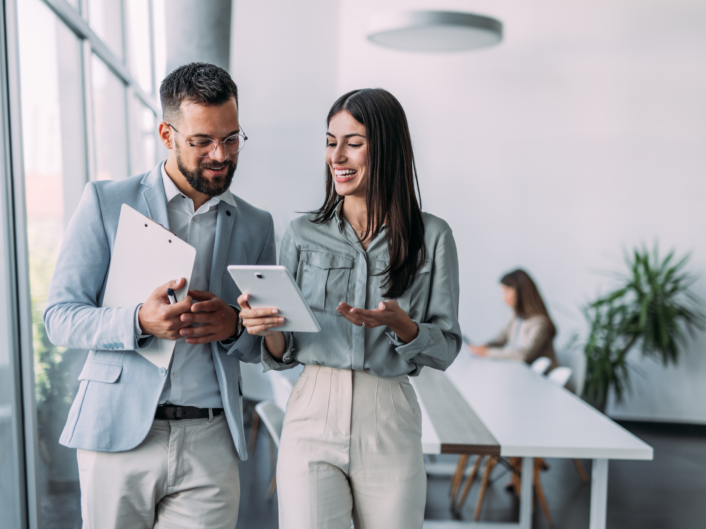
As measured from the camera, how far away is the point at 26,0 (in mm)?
2390

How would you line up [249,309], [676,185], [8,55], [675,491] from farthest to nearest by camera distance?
[676,185] > [675,491] > [8,55] > [249,309]

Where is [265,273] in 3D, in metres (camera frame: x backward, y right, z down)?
(-1.26, -0.18, 0.02)

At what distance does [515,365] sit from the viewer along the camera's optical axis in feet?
15.5

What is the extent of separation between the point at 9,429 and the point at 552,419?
240 centimetres

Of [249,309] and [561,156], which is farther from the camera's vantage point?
[561,156]

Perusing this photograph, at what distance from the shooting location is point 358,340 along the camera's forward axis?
157 cm

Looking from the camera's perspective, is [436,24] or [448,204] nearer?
[436,24]

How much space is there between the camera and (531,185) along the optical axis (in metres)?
6.24

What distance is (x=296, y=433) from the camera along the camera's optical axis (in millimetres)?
1563

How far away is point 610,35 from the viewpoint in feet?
19.9

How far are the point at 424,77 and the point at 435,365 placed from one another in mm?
5247

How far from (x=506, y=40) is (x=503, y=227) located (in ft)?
6.36

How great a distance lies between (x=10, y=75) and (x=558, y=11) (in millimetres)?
5474

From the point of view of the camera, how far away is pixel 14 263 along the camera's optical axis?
7.36ft

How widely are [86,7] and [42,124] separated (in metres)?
1.02

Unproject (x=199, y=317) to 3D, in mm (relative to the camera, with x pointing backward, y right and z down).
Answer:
(-1426, -358, 124)

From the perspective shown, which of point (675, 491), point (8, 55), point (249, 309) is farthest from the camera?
point (675, 491)

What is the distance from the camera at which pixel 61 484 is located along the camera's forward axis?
2.83 metres

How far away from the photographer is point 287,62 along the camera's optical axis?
646cm

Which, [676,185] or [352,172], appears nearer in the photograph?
[352,172]

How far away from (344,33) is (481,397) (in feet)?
14.7

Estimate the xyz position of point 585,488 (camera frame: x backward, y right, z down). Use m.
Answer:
(-4.24, 1.65, 1.59)
